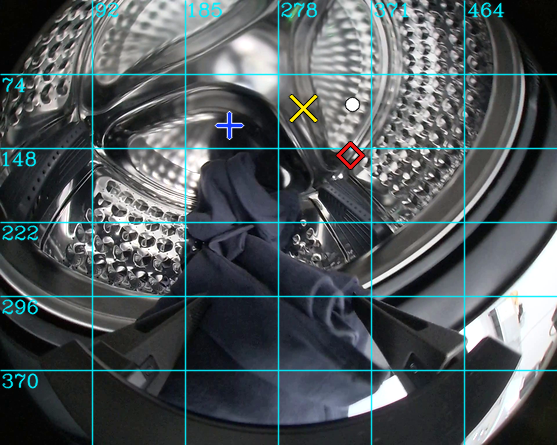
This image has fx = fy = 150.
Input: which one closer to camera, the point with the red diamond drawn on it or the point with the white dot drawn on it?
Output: The point with the white dot drawn on it
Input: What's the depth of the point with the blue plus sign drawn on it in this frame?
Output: About 7 in
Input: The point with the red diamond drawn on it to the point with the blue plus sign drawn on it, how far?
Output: About 9 in
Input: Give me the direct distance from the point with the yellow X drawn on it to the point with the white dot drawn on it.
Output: About 4 in
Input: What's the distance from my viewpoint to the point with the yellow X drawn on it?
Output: About 7 in
